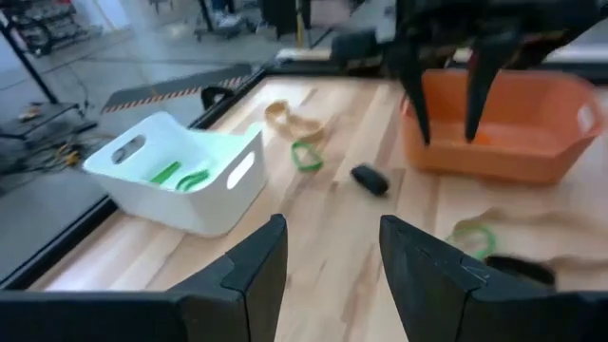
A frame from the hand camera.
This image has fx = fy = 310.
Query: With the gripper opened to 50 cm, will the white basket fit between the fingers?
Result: yes
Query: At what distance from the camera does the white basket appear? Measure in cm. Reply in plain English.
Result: The white basket sits about 32 cm away.
